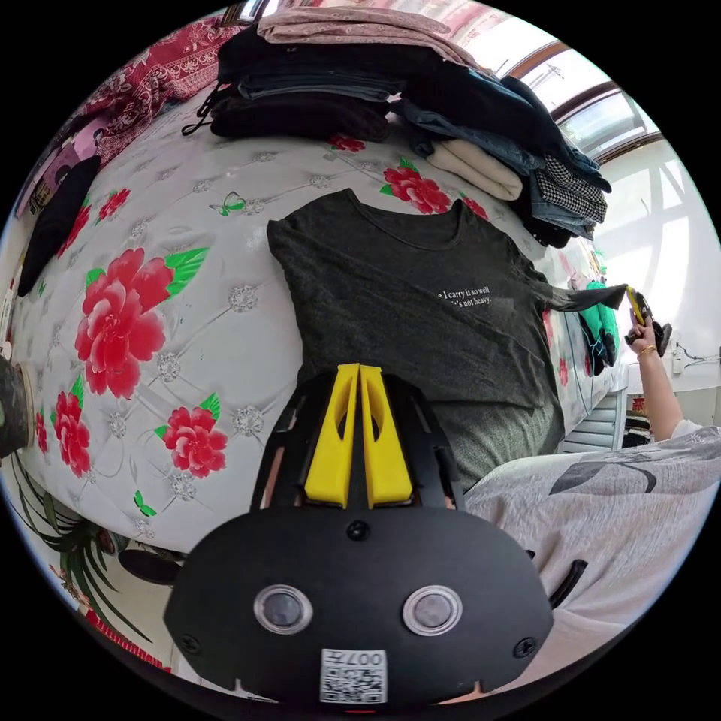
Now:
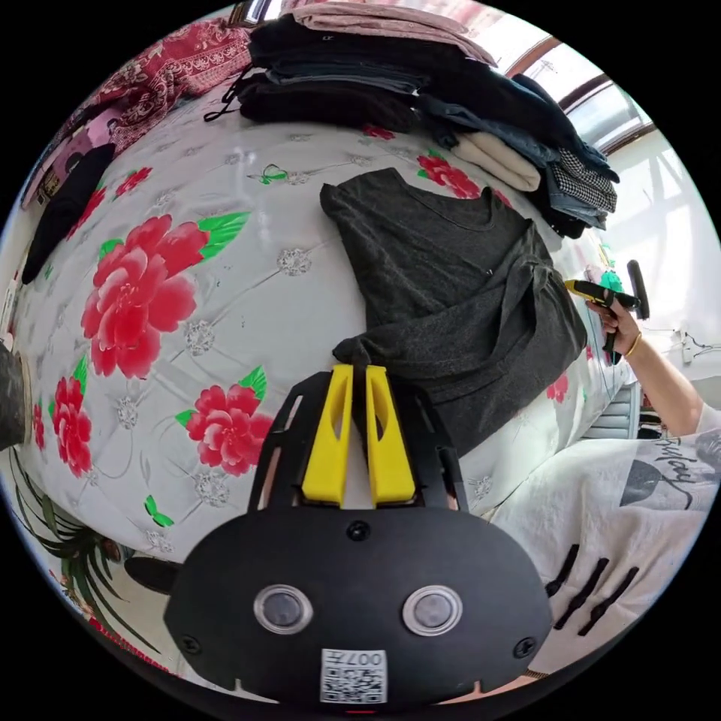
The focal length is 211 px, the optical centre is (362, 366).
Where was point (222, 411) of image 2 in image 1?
[188, 427]
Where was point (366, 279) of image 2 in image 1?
[301, 317]
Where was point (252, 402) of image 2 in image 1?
[210, 421]
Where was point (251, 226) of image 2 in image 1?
[209, 262]
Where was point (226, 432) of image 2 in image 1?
[191, 444]
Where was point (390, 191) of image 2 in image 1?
[344, 215]
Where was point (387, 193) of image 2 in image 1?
[340, 218]
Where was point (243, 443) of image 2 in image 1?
[204, 453]
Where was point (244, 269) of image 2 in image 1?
[202, 307]
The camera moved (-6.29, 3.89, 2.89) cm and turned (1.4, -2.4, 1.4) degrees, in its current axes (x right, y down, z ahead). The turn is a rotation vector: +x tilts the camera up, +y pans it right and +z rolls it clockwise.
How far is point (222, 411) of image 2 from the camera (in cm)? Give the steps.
Match in image 1: (188, 427)
Lens distortion: too large to triangulate
Estimated depth ≈ 16.5 cm
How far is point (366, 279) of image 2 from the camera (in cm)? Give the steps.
Match in image 1: (301, 317)
Lens distortion: small
With the camera's turn undone = (301, 317) rotated by (-1.4, 2.4, -1.4) degrees = (310, 324)
Disparity in x = 310 − 366 = -56 px
Pixels from centre = 310 − 362 = -52 px
Depth = (focal length × move right − pixels from centre × move ahead) ÷ disparity = (211 × (-6.29) − (-52) × 2.89) ÷ (-56) = (-1327.19 − (-150.28)) ÷ (-56) = -1176.91 ÷ (-56) = 21.0 cm
